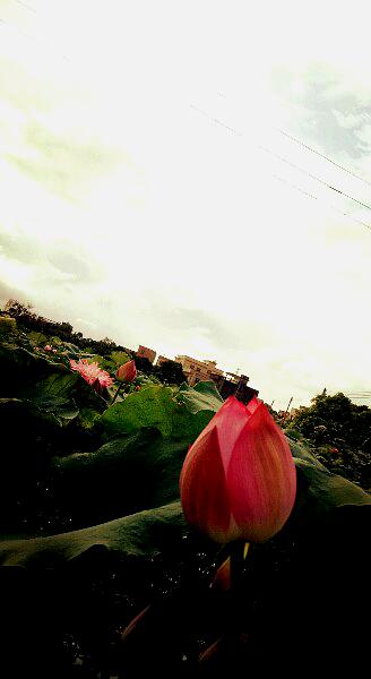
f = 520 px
Operator: Does the pink lotus bud near (239, 475) measure less than 3.4 centimeters from side to side?
[A] Yes [B] No
Robot: B
Operator: What's the depth to the pink lotus bud near (239, 475)?
[A] 80.9 centimeters [B] 38.1 centimeters
Robot: B
